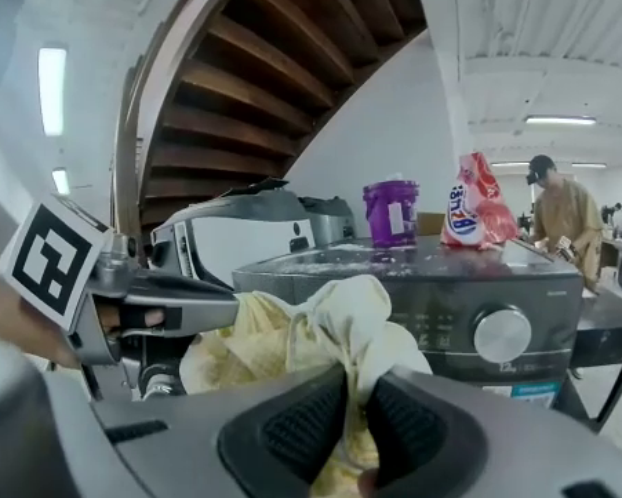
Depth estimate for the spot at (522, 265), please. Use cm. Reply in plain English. Maybe 15.9 centimetres.
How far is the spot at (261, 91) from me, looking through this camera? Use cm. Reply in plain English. Somewhere near 128.9 centimetres.
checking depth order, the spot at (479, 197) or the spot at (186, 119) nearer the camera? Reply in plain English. Should be the spot at (479, 197).
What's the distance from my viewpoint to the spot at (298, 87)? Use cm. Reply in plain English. About 132.2 centimetres from the camera.
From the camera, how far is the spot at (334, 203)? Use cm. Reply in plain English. Around 141.9 centimetres.
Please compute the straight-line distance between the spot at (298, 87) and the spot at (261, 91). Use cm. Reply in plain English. About 26.0 centimetres.
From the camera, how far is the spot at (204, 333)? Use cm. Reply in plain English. 15.9 centimetres from the camera.
